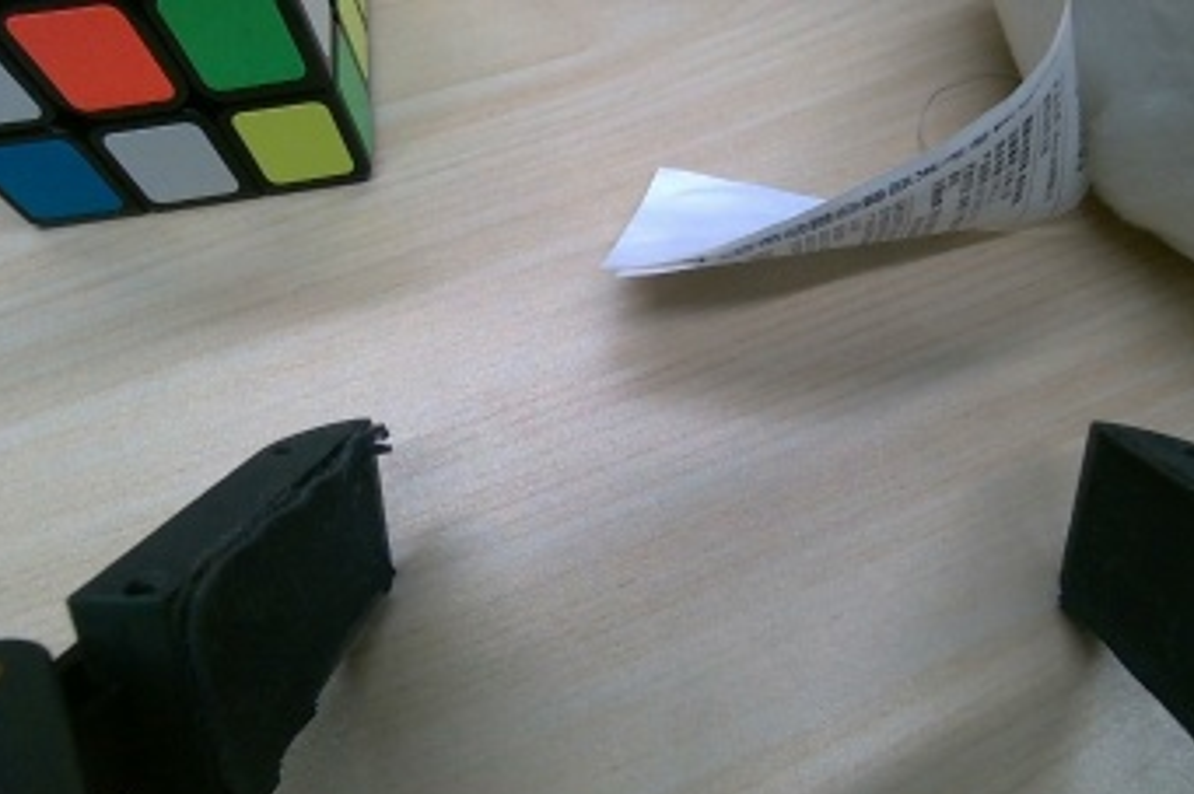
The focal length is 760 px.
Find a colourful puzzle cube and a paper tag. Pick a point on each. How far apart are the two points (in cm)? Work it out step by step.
Colourful puzzle cube: at (117, 106), depth ~ 10.8 cm
Paper tag: at (999, 180), depth ~ 10.8 cm
Difference across the image ~ 12.7 cm
Depth difference = 10.8 - 10.8 = 0.0 cm
Straight-line distance = sqrt(difference across the image**2 + depth difference**2) = sqrt(12.7**2 + 0.0**2) = 12.7 cm
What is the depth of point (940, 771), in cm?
9.0
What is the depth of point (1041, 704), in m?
0.093
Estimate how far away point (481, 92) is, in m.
0.141
